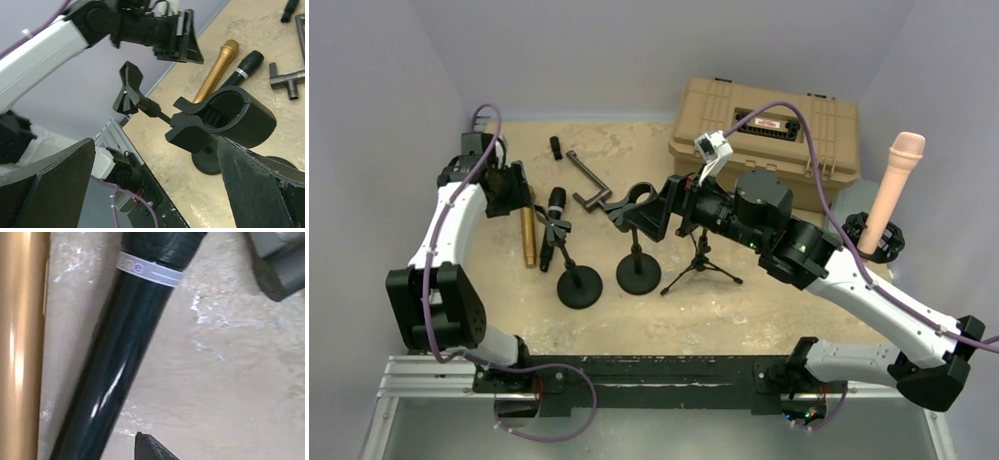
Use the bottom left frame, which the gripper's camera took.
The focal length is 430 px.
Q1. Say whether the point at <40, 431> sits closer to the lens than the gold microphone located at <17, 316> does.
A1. no

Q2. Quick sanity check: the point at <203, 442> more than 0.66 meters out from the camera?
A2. no

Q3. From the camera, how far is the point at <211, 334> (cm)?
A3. Approximately 29.7 centimeters.

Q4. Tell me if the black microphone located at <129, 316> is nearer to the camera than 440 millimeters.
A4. yes

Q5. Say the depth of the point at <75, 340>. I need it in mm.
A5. Depth: 269 millimeters.

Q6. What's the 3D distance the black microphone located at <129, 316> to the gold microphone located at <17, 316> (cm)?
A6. About 6.2 centimeters, straight-line.

